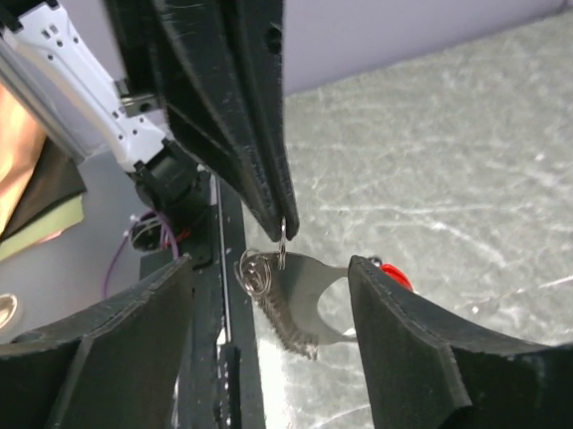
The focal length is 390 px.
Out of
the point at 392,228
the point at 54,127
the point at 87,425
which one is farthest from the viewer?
the point at 54,127

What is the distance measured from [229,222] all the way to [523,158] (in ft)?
1.44

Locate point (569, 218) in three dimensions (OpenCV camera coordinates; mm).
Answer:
(348, 5, 479)

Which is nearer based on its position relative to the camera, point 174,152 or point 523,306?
point 523,306

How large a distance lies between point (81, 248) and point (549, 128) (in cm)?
75.5

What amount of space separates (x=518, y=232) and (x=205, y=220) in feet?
1.43

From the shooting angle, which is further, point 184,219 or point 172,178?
point 184,219

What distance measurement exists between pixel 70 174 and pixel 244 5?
76.3cm

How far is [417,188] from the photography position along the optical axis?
564 mm

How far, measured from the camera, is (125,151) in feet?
1.58

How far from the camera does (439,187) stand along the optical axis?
0.56m

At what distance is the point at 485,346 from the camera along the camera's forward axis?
6.4 centimetres

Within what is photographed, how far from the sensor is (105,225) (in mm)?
666

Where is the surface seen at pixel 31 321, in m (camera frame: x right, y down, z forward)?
(-0.380, 0.159, 0.573)

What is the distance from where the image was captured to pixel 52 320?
22.24 inches

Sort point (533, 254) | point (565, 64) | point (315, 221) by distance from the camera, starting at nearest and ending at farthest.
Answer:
point (533, 254) → point (315, 221) → point (565, 64)

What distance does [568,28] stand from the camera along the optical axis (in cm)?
70.8

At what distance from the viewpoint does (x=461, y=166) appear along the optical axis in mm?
569

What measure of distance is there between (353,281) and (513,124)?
584mm

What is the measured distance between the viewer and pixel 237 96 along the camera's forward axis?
150mm

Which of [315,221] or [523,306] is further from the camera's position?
[315,221]

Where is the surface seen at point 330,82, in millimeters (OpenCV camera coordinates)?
(91, -275, 813)

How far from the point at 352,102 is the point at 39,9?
1.626ft
